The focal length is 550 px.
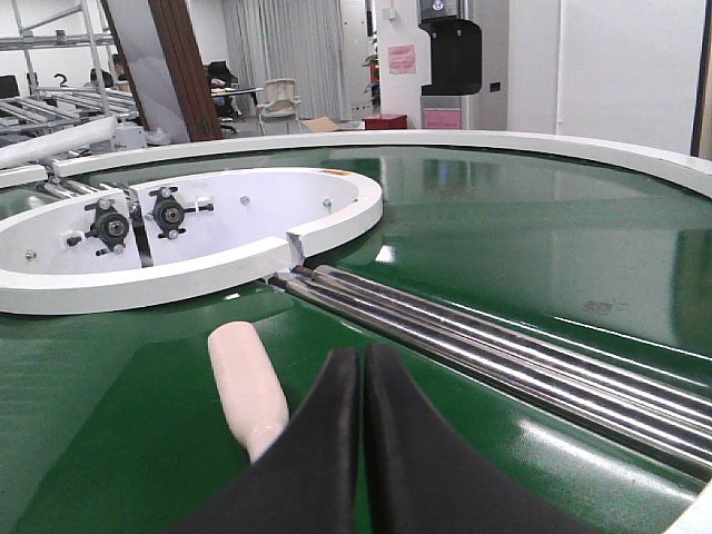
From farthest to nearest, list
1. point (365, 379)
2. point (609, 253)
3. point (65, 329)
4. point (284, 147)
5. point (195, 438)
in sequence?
point (284, 147) > point (609, 253) > point (65, 329) > point (195, 438) > point (365, 379)

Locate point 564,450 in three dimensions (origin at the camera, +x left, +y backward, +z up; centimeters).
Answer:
(-13.4, -36.2, -13.0)

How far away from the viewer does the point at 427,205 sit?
3.131 ft

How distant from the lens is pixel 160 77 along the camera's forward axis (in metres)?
2.129

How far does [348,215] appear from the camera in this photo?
0.781 m

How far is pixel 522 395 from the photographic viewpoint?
0.420m

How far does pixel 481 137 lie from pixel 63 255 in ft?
3.302

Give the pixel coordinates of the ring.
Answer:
(224, 268)

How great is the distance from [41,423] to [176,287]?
8.36 inches

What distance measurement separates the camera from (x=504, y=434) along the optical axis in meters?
0.380

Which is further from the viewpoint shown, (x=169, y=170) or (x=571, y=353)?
(x=169, y=170)

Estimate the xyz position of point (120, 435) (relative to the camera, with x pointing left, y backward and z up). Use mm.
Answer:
(175, -415, -139)

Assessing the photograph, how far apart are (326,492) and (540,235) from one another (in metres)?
0.732

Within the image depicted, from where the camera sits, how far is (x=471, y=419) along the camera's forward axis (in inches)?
15.69

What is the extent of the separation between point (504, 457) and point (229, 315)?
0.336m

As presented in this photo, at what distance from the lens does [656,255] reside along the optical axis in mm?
654

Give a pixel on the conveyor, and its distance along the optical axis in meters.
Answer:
[501,246], 0.732 meters

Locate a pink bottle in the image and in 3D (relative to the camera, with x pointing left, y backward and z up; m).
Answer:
(247, 384), at (0.070, -0.358, -0.087)

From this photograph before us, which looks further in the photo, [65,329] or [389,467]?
[65,329]

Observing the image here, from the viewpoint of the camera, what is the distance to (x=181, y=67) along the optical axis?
2.020m
